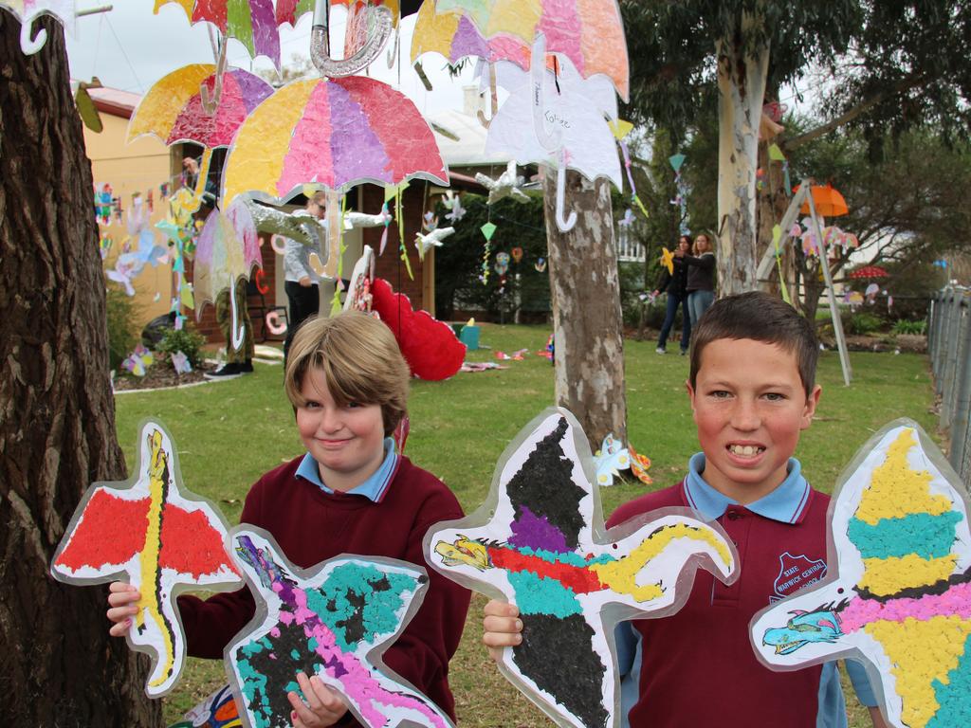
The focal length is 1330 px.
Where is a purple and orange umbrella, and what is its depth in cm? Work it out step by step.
Position in the image: (331, 139)
Endpoints: (227, 157), (430, 128)
Apparent size = sqrt((430 - 227)^2 + (157 - 128)^2) = 205 px
Real size ≈ 58.8 cm
Distance from the camera = focal length * real size / apparent size = 1330 * 58.8 / 205 = 381.5 cm
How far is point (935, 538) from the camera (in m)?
3.404
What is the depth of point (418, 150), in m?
3.837
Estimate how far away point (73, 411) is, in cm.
407.5
